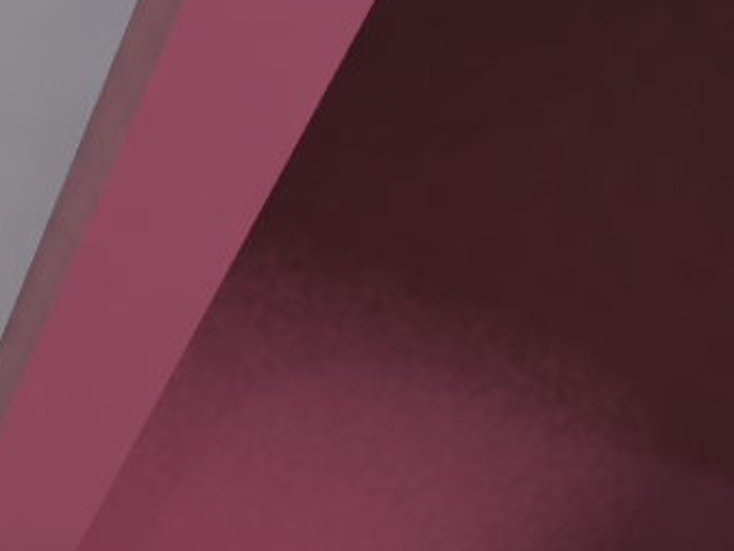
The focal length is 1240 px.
Q: distance between the bin at x=645, y=288 and the spot at x=362, y=504? No need to be exact. Don't use digits.
Two inches.
Find how much deeper the spot at x=502, y=521 is than the spot at x=94, y=7 in this image. No need to be exact. Don't use digits.
Two inches.
How far does the camera sit from the bin at x=645, y=288? No need to be exact. Don't use digits.
Six inches.
How far off is the spot at x=502, y=521 from the spot at x=94, y=7? No need to be exact. Don't use digits.
Four inches.
Depth to the spot at x=647, y=55, please. No need to be exact. Don't use digits.
Five inches.
what depth is the spot at x=362, y=504 at
No need to be exact. Don't use digits.
Seven inches.
What is the depth value of the spot at x=340, y=201? No need to be exact. Don't use digits.
Five inches.
Measure how far the spot at x=647, y=55 and the spot at x=434, y=414 are from each other. No need to be exact. Don't use digits.
Two inches.
